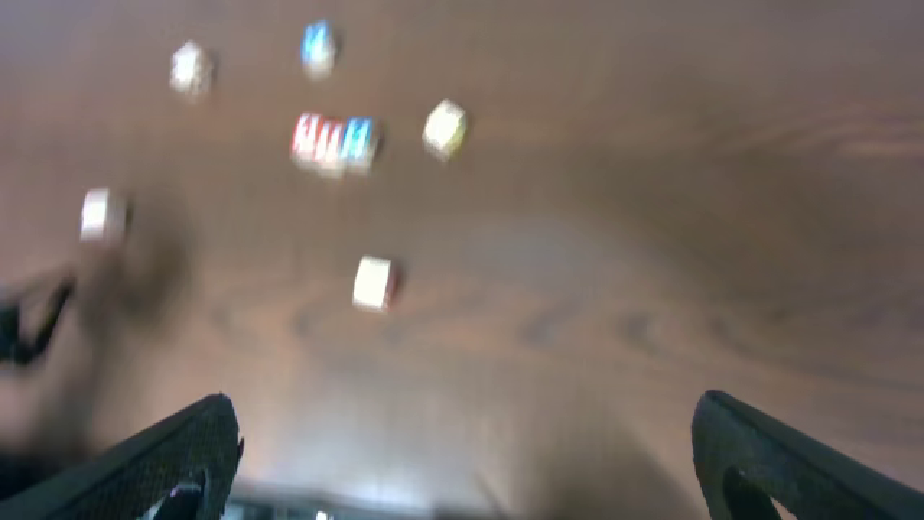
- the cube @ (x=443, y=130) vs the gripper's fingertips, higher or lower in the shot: higher
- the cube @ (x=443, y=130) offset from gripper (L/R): 1.8 cm left
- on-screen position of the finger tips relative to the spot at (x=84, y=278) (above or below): below
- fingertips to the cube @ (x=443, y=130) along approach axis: 44.4 cm
